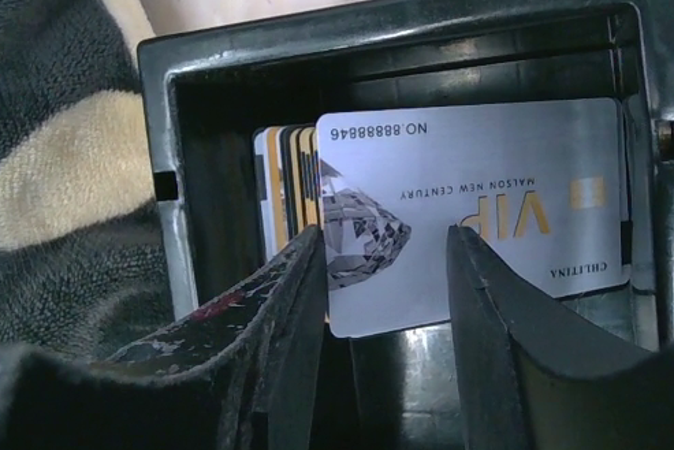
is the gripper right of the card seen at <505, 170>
Nope.

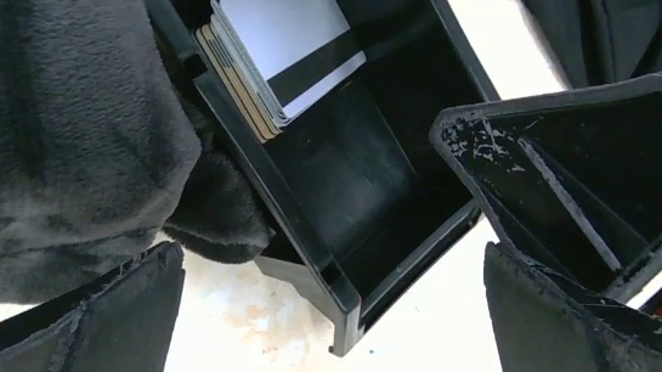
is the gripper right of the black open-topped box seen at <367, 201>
Nope.

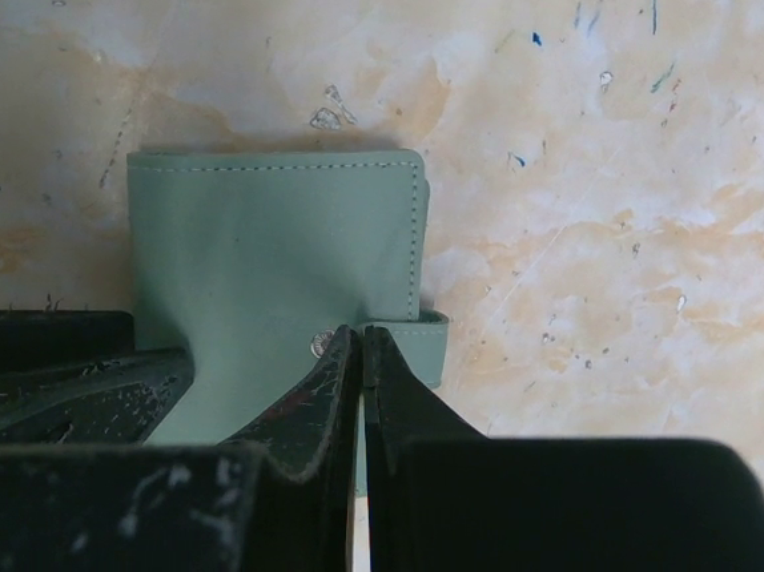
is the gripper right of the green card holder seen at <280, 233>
Yep.

